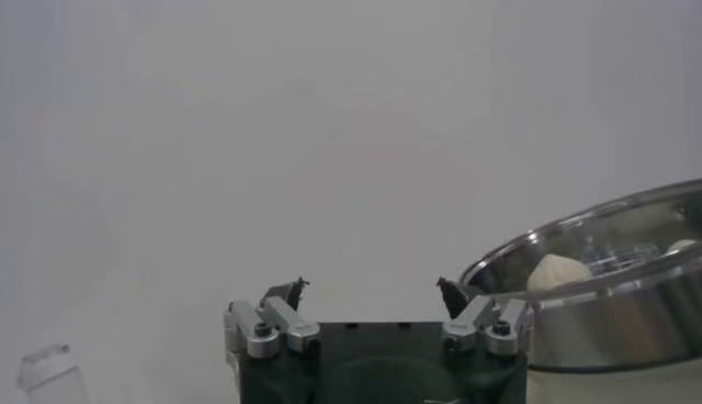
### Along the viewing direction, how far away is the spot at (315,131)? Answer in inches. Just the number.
26.5

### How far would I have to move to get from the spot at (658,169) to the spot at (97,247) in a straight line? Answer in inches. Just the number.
41.8

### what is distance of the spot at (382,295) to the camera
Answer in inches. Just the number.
27.0

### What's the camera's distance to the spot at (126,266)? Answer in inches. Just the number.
24.7

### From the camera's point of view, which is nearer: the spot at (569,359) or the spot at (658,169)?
spot at (569,359)

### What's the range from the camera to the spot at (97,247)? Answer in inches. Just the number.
24.5

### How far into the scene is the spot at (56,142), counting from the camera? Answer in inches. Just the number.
24.0

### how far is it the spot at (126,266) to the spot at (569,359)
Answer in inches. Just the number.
26.1

